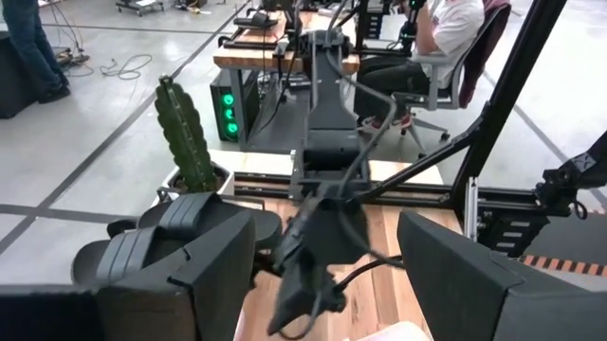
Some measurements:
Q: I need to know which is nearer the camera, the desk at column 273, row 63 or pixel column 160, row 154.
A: The desk at column 273, row 63.
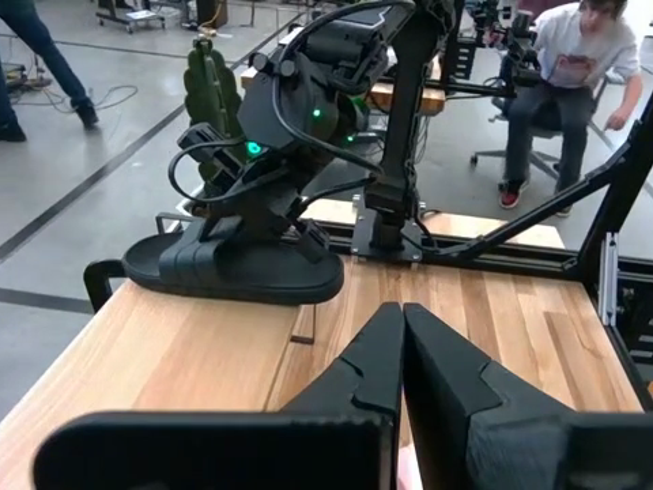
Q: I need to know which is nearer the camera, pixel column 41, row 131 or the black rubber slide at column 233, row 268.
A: The black rubber slide at column 233, row 268.
